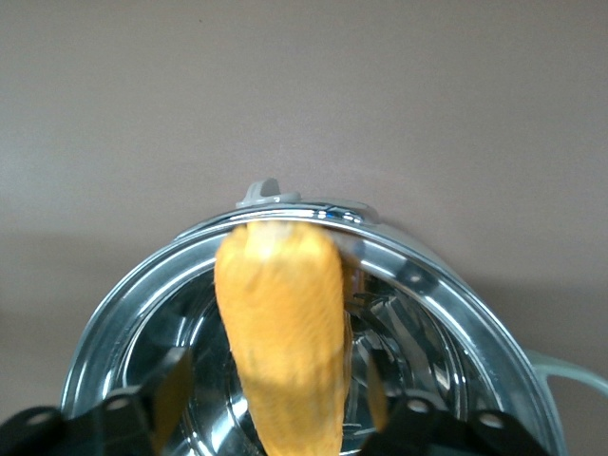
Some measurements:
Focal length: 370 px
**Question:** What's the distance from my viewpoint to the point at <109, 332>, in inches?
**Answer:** 6.8 inches from the camera.

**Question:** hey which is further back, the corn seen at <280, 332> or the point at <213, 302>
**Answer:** The point at <213, 302> lies farther out.

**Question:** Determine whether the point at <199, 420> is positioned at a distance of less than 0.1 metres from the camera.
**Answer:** No

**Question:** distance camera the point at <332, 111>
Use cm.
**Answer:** 29.4 centimetres.

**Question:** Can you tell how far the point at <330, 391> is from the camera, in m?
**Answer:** I'd say 0.160 metres.

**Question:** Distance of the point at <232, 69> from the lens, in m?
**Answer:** It's 0.309 metres away.

